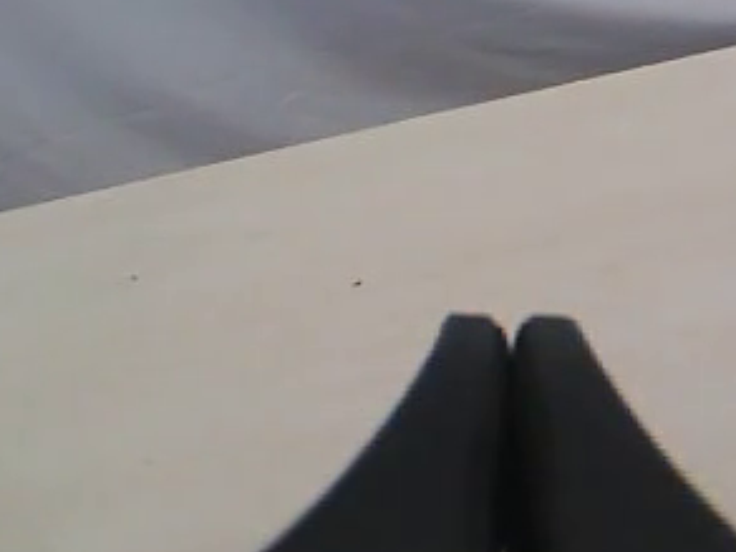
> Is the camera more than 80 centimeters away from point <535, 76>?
Yep.
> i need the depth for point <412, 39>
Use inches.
49 inches.
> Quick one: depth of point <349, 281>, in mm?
583 millimeters.
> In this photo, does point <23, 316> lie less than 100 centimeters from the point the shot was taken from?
Yep.
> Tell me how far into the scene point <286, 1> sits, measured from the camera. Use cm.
124 centimeters.
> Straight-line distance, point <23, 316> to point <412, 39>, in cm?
70 centimeters.
